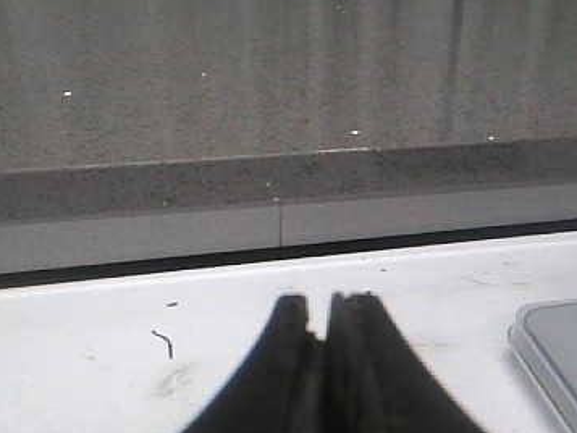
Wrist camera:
[INFO] pixel <219, 215> distance from viewpoint: 62.0 cm
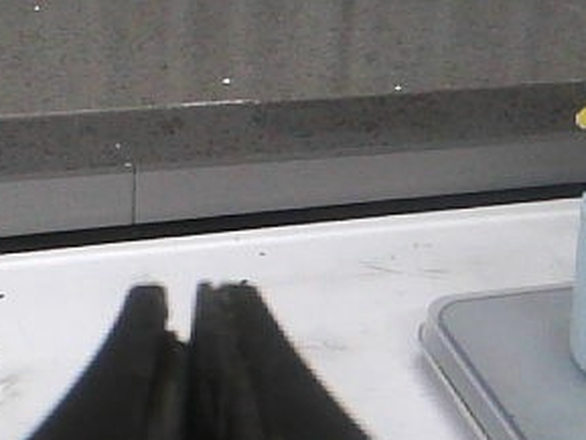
[INFO] pixel <242, 92> distance from viewpoint: 62.4 cm
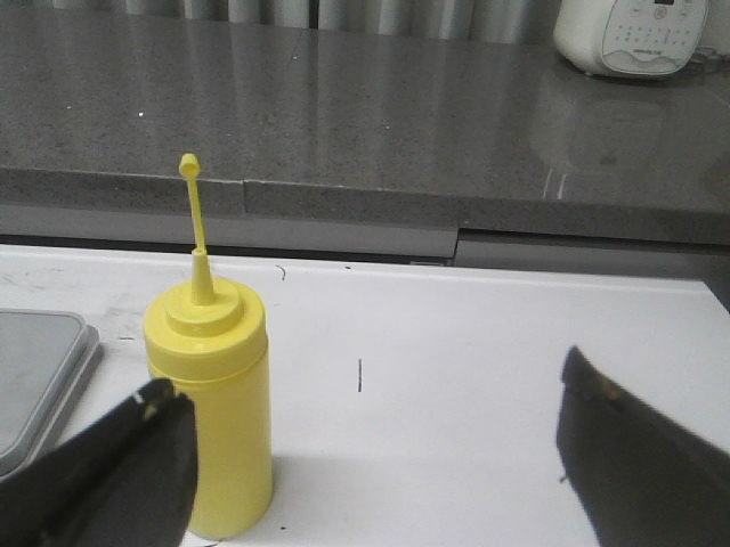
[INFO] pixel <48, 445> distance from viewpoint: 39.3 cm
